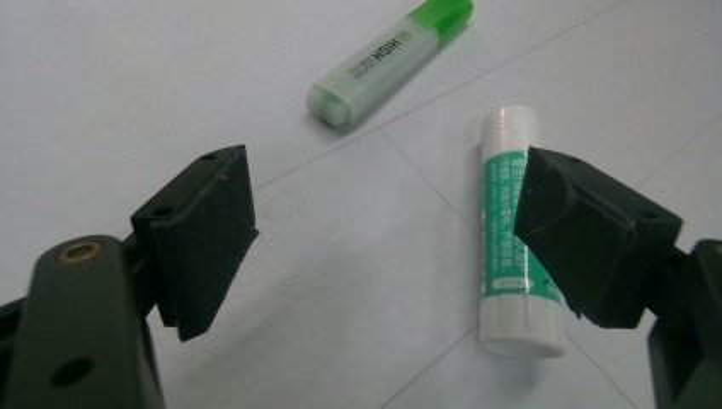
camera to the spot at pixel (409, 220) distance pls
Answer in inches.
The image puts the spot at pixel (409, 220) at a depth of 6 in.
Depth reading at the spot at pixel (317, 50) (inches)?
The camera sees the spot at pixel (317, 50) at a depth of 8 in.
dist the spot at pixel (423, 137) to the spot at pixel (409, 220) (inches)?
From the spot at pixel (423, 137) to the spot at pixel (409, 220) it is 2 in.
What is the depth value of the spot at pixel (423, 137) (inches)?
Seen from the camera, the spot at pixel (423, 137) lies at a depth of 7 in.
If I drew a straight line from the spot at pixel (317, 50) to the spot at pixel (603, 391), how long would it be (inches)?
The spot at pixel (603, 391) lies at a distance from the spot at pixel (317, 50) of about 8 in.
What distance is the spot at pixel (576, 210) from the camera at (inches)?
The camera sees the spot at pixel (576, 210) at a depth of 3 in.
